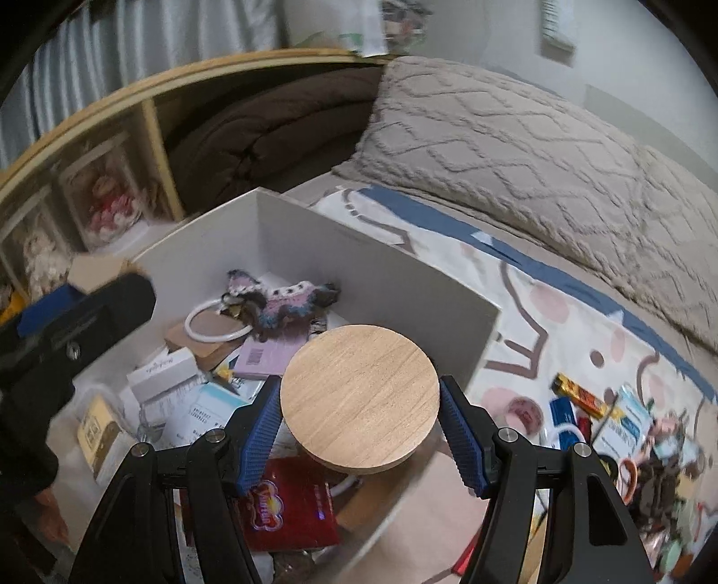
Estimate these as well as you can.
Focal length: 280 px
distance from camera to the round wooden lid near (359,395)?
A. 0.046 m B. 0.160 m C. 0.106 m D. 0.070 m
C
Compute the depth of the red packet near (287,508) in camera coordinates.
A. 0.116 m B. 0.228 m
A
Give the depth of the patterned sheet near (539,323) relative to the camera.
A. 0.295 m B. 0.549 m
A
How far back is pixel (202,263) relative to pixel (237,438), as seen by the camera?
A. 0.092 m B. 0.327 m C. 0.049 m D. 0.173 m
D
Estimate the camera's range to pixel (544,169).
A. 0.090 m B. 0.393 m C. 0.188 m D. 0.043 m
B
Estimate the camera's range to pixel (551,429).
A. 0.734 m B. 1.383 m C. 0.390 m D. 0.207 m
D
